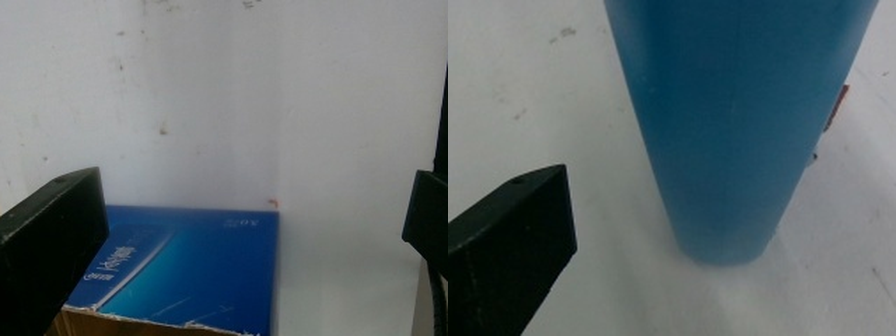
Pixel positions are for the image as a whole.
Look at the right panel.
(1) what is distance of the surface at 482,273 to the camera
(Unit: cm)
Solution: Its depth is about 7.0 cm.
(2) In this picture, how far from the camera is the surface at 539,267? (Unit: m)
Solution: Estimated at 0.085 m.
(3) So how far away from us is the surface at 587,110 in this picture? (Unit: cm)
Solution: Depth: 21.0 cm.
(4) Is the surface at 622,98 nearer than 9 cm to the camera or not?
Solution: No.
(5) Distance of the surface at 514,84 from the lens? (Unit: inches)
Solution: 8.7 in.
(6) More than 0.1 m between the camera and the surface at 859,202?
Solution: Yes.
